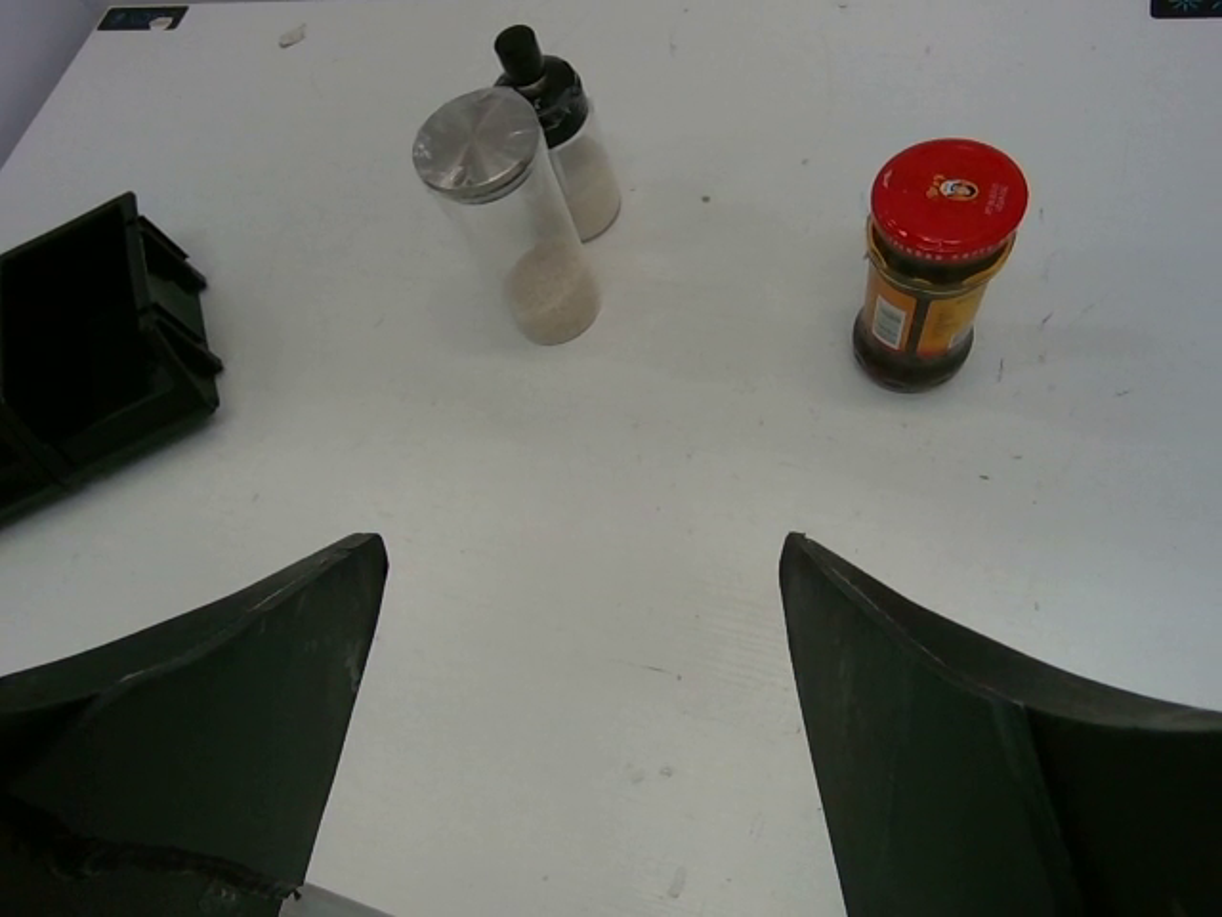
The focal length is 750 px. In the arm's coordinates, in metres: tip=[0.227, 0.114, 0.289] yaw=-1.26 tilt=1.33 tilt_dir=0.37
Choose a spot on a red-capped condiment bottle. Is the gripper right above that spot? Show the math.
Red-capped condiment bottle: at (948, 201)
Where the gripper would land: (717, 720)
Gap right in the picture: about 0.127 m
Gap up in the picture: about 0.201 m
Picture right, in the arm's axes = (cos(yaw), sin(yaw)) = (cos(-1.26), sin(-1.26)) = (0.306, -0.952)
Picture up, in the arm's axes = (-sin(yaw), cos(yaw)) = (0.952, 0.306)
Move = gap right * picture right + gap up * picture up = 0.127 * (0.306, -0.952) + 0.201 * (0.952, 0.306) = (0.230, -0.059) m
New position = tip + move = (0.227, 0.114) + (0.230, -0.059) = (0.457, 0.055) m
Length of the move = sqrt(0.230^2 + (-0.059)^2) = 0.237 m
Lined up (within 0.02 m)? 0.237 >= 0.02, so no
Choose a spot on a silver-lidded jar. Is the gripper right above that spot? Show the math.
Silver-lidded jar: at (482, 161)
Where the gripper would land: (717, 720)
Gap right in the picture: about -0.089 m
Gap up in the picture: about 0.251 m
Picture right, in the arm's axes = (cos(yaw), sin(yaw)) = (cos(-1.26), sin(-1.26)) = (0.306, -0.952)
Picture up, in the arm's axes = (-sin(yaw), cos(yaw)) = (0.952, 0.306)
Move = gap right * picture right + gap up * picture up = -0.089 * (0.306, -0.952) + 0.251 * (0.952, 0.306) = (0.212, 0.162) m
New position = tip + move = (0.227, 0.114) + (0.212, 0.162) = (0.439, 0.276) m
Length of the move = sqrt(0.212^2 + 0.162^2) = 0.267 m
Lined up (within 0.02 m)? 0.267 >= 0.02, so no
